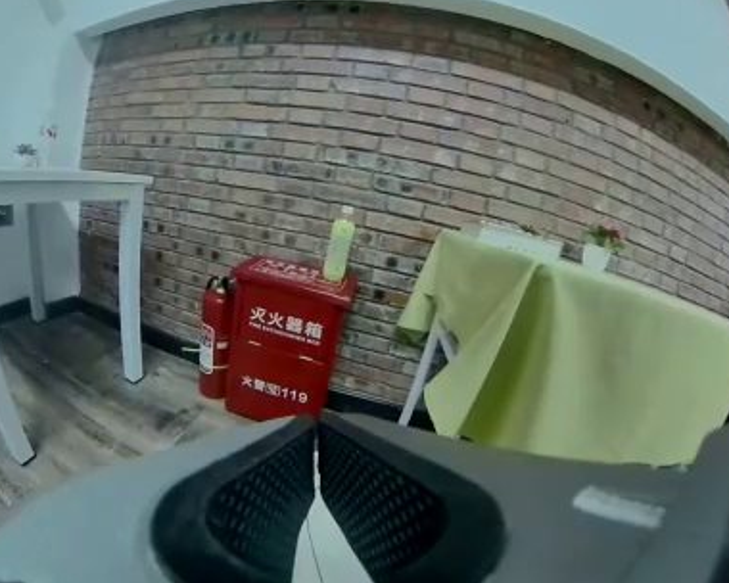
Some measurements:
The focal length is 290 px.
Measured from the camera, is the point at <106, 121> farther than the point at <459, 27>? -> yes
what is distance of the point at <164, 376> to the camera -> I'd say 0.927 metres.
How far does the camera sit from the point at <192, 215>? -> 0.916 metres from the camera.
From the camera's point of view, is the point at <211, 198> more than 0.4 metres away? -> yes
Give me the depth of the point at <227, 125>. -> Roughly 0.828 metres from the viewpoint.
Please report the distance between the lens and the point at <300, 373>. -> It's roughly 0.824 metres from the lens.
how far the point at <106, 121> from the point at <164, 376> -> It's about 1.148 metres.
